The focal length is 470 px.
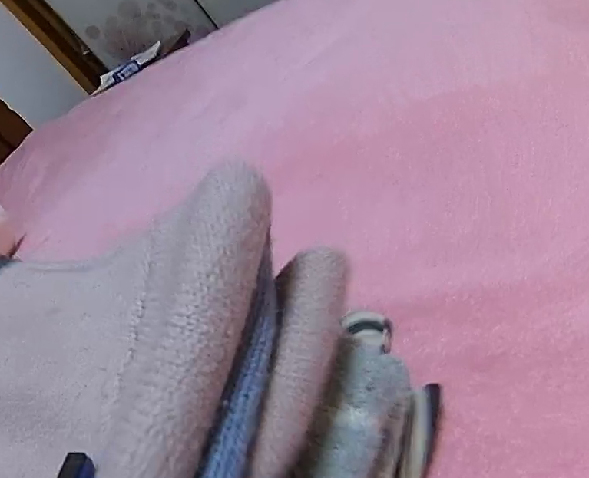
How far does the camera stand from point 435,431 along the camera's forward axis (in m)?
0.208

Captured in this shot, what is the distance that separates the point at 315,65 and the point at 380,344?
499 mm

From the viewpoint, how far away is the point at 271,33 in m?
0.901

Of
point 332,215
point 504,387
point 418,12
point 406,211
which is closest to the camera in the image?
point 504,387

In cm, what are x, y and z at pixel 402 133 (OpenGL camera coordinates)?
(9.8, 9.5, -40.6)

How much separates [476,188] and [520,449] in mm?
183

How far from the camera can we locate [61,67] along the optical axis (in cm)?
191.3

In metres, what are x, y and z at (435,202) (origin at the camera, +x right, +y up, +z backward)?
(0.100, 0.028, -0.324)

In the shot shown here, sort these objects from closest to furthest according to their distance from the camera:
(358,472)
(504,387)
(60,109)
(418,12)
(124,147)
1. (358,472)
2. (504,387)
3. (418,12)
4. (124,147)
5. (60,109)

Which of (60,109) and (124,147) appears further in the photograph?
(60,109)

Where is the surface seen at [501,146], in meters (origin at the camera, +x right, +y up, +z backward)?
(0.160, 0.076, -0.333)

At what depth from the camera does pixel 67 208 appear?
29.80 inches

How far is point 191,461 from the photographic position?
3.23 inches

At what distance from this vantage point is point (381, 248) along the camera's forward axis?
318 millimetres

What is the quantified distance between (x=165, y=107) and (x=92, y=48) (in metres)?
1.421

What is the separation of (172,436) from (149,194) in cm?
55.7

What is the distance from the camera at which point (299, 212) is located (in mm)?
394

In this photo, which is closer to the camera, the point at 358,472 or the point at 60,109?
the point at 358,472

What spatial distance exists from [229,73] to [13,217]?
571mm

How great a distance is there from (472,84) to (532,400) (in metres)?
0.315

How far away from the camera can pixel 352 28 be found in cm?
69.0

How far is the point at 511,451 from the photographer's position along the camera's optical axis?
183 mm

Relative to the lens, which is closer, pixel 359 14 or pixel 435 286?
pixel 435 286
